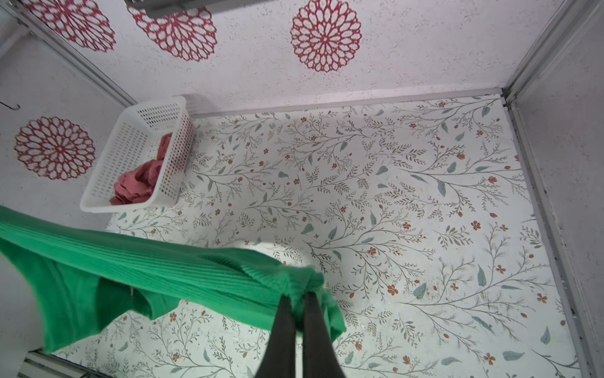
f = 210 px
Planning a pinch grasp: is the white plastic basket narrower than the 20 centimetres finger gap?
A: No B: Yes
A
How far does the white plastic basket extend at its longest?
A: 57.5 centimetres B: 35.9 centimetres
B
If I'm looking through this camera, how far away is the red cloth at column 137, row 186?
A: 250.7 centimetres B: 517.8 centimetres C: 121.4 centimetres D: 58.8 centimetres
D
